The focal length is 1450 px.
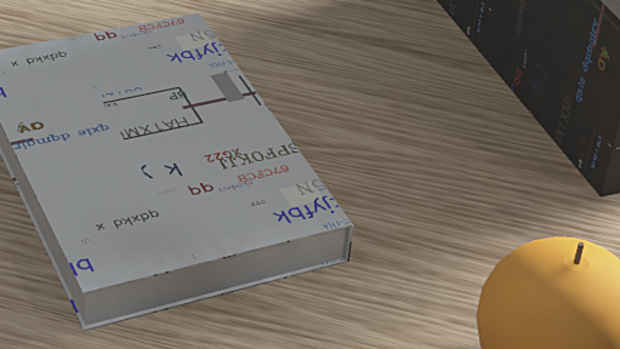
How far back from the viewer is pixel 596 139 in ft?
2.355

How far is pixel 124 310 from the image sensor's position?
63.1 centimetres

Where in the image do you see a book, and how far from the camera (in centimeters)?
(153, 169), 67.9 centimeters

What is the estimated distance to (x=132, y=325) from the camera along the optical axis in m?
0.630

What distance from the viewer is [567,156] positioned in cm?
74.8

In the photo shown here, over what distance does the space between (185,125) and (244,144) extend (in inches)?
1.26

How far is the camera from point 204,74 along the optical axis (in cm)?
74.2

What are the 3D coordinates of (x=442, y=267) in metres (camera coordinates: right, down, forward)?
(0.061, 0.043, 0.676)

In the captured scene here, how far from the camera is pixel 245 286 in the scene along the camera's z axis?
65.3 centimetres

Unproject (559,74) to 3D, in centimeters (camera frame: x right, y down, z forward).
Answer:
(12.7, -5.1, 73.9)

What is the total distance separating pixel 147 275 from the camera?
62.2 centimetres

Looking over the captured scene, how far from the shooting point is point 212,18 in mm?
825

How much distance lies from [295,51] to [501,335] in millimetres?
270
